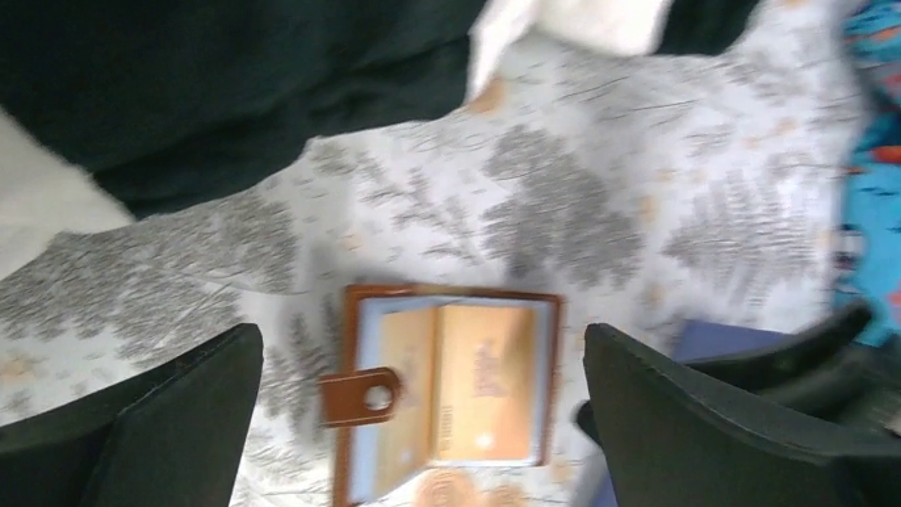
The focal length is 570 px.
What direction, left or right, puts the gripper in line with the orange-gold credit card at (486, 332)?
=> right
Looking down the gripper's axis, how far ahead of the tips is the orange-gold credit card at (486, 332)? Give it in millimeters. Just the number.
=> 86
